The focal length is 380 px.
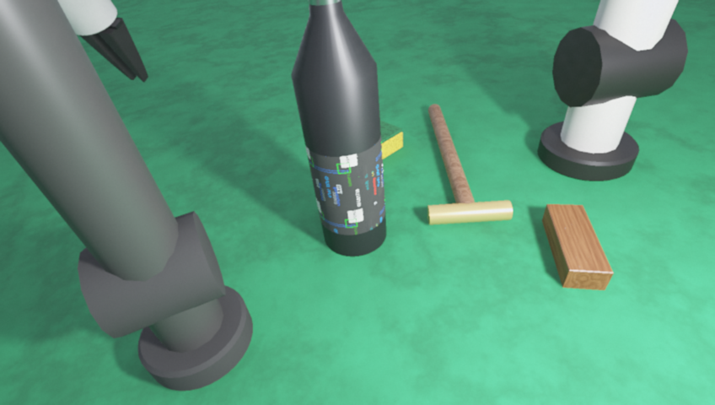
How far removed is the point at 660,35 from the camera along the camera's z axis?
0.471m

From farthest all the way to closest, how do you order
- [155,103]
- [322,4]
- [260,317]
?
[155,103], [260,317], [322,4]

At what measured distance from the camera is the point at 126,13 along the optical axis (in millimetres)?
1915

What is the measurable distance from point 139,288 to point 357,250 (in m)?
0.256

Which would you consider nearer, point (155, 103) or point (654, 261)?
point (654, 261)

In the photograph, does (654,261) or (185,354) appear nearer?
(185,354)

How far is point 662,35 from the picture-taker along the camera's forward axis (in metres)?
0.473

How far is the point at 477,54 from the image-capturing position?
3.386 feet

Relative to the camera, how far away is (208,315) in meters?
0.374

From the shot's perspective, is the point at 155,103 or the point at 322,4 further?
the point at 155,103

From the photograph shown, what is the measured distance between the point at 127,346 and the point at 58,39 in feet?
1.131

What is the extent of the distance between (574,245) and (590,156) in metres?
0.195

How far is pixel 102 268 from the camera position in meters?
0.304

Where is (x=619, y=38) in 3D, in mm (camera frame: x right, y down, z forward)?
(326, -204, 474)

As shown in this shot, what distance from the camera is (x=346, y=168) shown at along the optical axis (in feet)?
1.353

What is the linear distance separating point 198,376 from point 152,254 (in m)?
0.144

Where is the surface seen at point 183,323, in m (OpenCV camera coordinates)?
(-0.161, 0.112, 0.352)

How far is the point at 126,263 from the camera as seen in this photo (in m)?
0.293

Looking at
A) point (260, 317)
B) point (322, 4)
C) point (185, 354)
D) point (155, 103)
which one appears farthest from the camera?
point (155, 103)

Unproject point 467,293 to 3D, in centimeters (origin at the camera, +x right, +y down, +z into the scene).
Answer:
(12.7, 10.5, 44.1)

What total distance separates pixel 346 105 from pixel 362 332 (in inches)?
9.43

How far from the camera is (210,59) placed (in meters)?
1.212

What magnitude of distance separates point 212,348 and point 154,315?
0.256 feet
